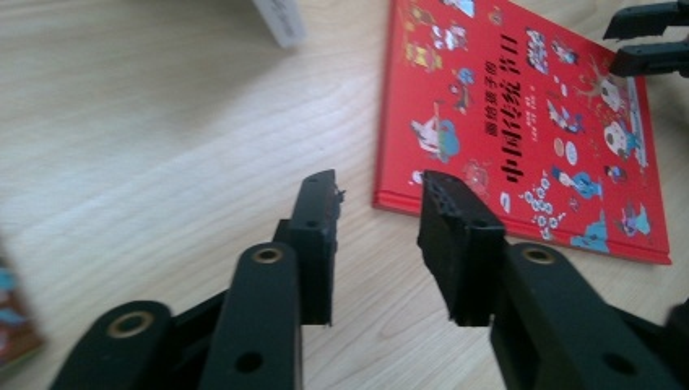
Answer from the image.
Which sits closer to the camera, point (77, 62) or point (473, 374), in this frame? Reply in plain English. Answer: The closer one is point (77, 62).
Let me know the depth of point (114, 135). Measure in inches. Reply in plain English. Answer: Looks like 6.1 inches.
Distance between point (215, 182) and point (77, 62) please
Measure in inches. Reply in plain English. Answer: The distance is about 3.1 inches.
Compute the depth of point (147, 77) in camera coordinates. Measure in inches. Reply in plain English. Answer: That's 6.5 inches.
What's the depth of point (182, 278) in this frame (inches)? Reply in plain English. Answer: It's about 6.0 inches away.
